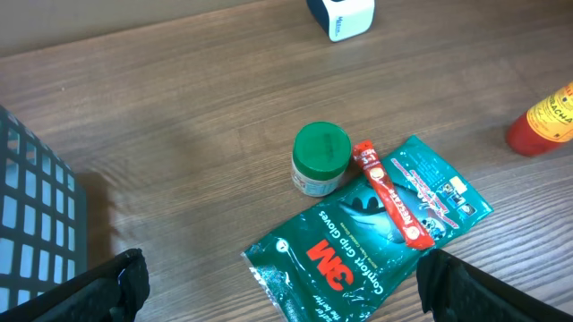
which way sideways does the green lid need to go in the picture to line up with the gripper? left
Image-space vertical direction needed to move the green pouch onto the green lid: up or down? up
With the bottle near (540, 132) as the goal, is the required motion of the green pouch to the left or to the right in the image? right
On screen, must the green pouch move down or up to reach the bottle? up
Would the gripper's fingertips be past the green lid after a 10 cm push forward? Nope
